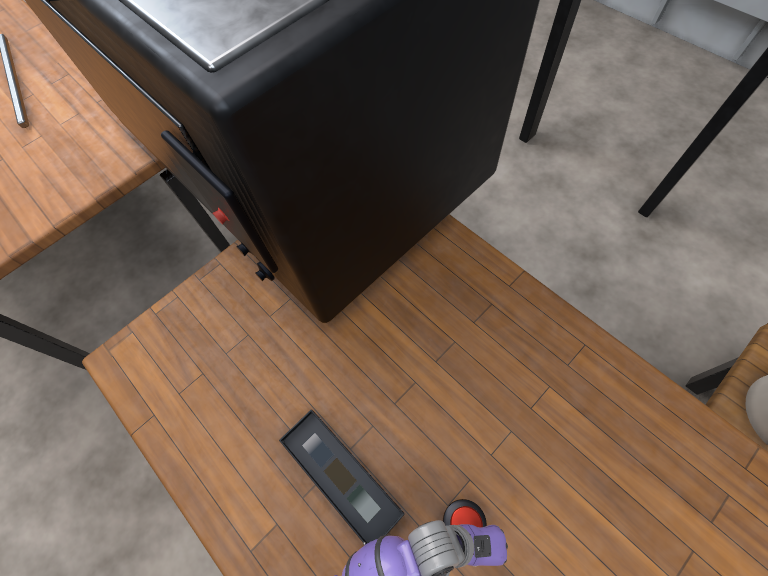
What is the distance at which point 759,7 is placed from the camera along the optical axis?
241.0 centimetres

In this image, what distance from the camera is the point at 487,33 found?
86.6 centimetres

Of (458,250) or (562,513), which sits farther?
(458,250)

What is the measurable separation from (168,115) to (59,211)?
3.586ft

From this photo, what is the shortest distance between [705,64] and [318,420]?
3357 mm

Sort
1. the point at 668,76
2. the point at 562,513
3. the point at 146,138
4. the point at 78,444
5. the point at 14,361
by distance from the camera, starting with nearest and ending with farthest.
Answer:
the point at 562,513 < the point at 146,138 < the point at 78,444 < the point at 14,361 < the point at 668,76

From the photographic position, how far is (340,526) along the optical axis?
1017mm

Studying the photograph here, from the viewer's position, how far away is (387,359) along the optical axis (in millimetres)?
1188

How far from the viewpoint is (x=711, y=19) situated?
2726mm

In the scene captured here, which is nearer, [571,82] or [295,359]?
[295,359]

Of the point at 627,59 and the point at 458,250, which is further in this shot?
the point at 627,59

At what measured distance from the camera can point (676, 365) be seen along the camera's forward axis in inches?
77.50

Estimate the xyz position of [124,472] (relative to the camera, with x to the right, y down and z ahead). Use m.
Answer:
(-1.158, 0.823, 1.910)

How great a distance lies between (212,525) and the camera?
1.034m

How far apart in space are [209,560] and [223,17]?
1.935 metres

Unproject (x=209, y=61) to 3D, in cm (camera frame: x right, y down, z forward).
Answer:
(-23.1, -30.0, 56.7)

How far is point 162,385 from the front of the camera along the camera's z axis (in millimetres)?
1195

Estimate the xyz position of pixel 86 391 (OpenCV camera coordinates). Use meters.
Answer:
(-1.448, 0.504, 2.084)

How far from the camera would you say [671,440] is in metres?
1.055

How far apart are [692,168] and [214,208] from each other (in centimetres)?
266.3

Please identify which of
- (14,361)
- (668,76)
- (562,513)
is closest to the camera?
(562,513)

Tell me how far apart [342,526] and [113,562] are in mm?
1375

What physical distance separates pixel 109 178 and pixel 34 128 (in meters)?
0.469
